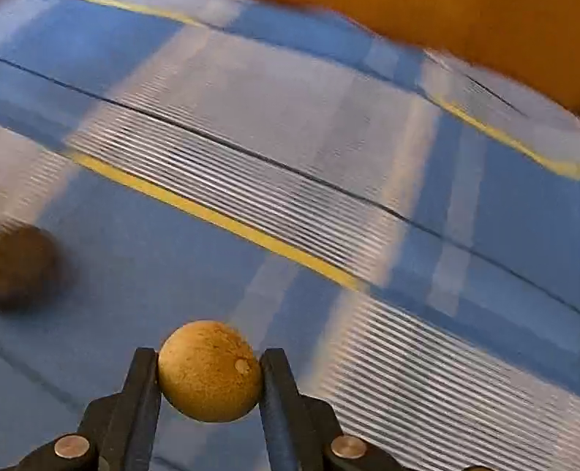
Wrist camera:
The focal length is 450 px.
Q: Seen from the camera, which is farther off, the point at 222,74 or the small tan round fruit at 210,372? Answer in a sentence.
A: Of the point at 222,74 and the small tan round fruit at 210,372, the more distant from the viewpoint is the point at 222,74.
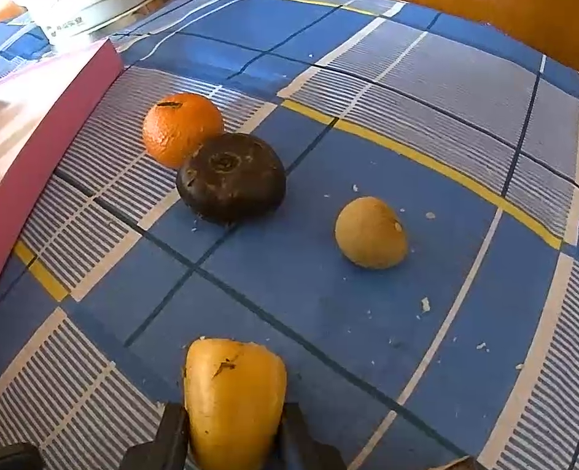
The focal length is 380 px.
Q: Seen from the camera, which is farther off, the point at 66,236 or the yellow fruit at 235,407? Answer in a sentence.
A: Of the point at 66,236 and the yellow fruit at 235,407, the more distant from the viewpoint is the point at 66,236.
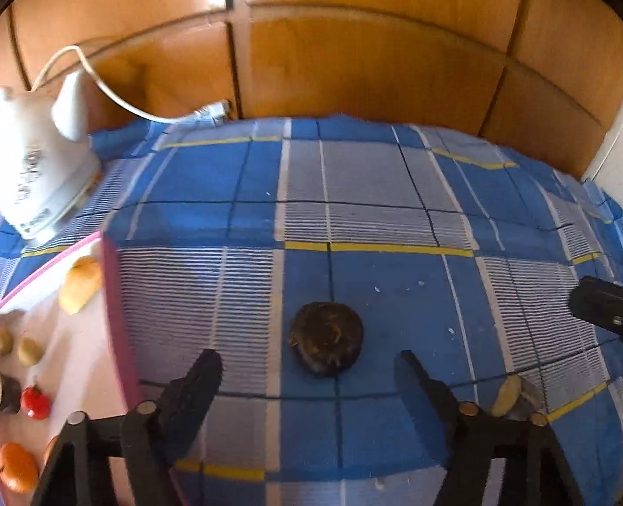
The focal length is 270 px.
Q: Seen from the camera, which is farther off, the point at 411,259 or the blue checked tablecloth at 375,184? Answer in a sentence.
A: Of the point at 411,259 and the blue checked tablecloth at 375,184, the more distant from the viewpoint is the blue checked tablecloth at 375,184.
